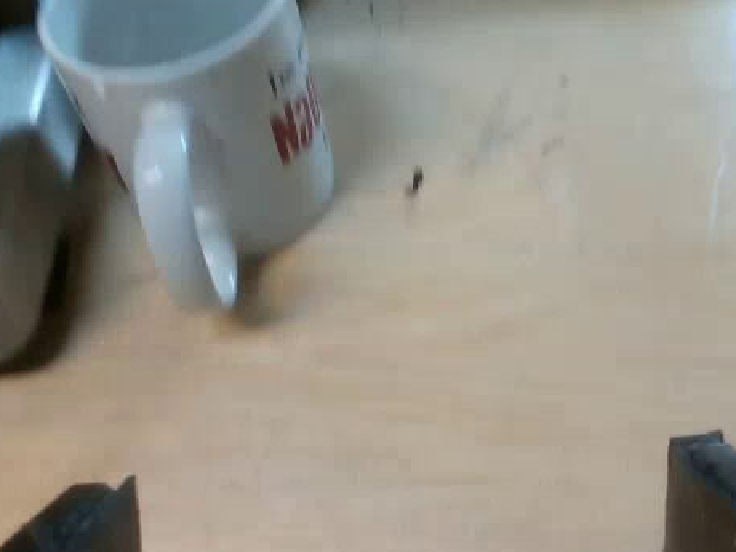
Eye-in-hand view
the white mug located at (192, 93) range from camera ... 30cm
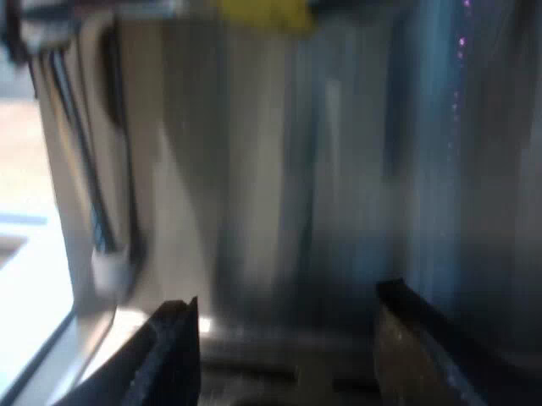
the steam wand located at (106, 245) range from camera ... 19cm
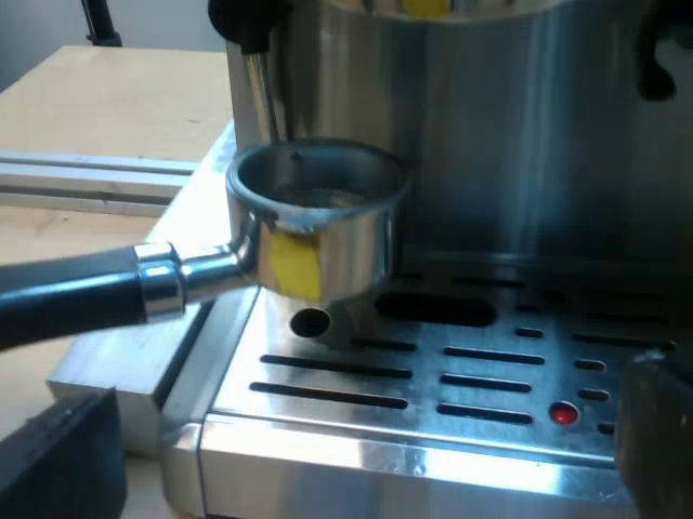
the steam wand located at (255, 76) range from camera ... 28cm
